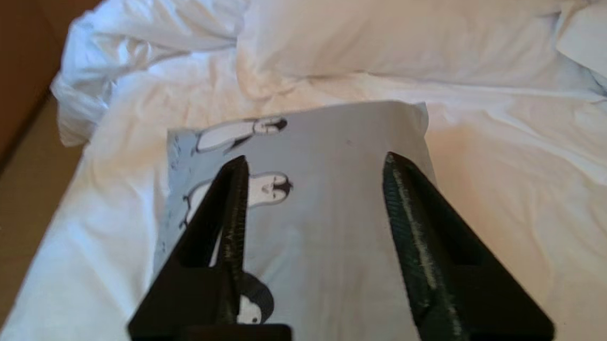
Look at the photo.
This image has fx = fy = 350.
[INFO] the penguin pillow located at (333,218) camera distance: 30 cm.
[INFO] point (216,24) camera distance: 81 cm.
[INFO] point (308,87) camera distance: 73 cm.
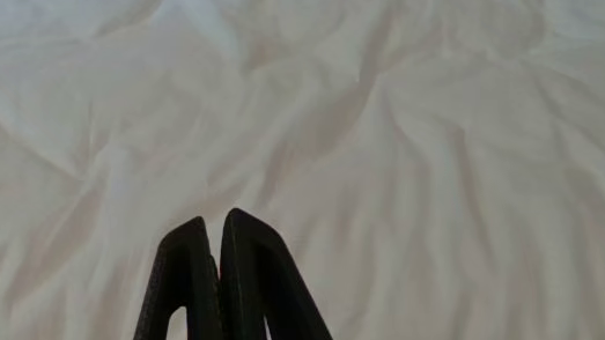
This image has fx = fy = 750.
[INFO] point (567,97) camera distance: 54 cm.
[INFO] point (385,72) camera distance: 55 cm.
[INFO] point (499,221) camera distance: 43 cm.
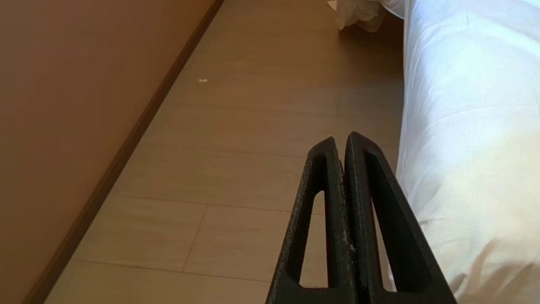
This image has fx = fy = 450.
[INFO] the floor located at (219,145) camera distance: 132 cm.
[INFO] point (476,174) camera distance: 39 cm.
[INFO] point (265,180) camera distance: 120 cm.
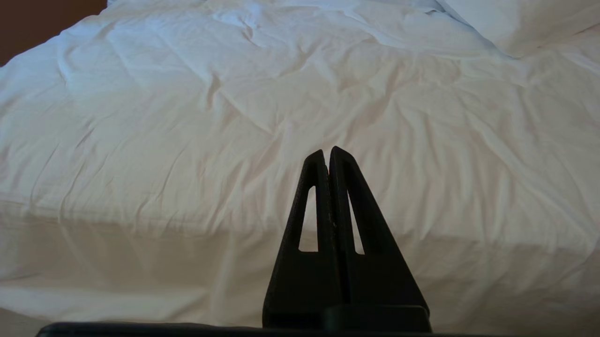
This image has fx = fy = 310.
[INFO] the wrinkled white duvet located at (187,117) camera distance: 48 cm.
[INFO] point (192,213) camera distance: 37 cm.
[INFO] point (308,30) camera distance: 73 cm.
